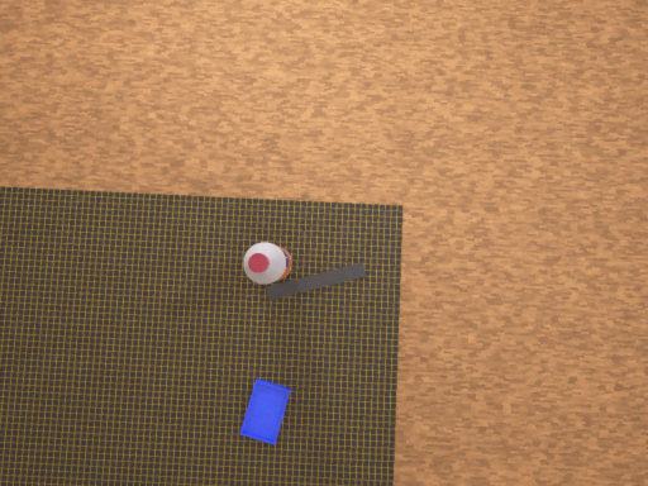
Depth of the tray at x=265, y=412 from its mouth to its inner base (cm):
0.8
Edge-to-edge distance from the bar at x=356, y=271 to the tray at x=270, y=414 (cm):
15.3
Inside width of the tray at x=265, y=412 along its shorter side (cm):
6.2
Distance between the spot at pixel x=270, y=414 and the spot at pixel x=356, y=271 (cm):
32.3
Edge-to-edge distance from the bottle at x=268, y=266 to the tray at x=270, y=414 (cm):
19.2
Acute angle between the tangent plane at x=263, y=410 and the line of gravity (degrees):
90
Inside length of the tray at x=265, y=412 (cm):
9.8
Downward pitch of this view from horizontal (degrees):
86
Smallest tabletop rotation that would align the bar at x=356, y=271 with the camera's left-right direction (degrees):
14
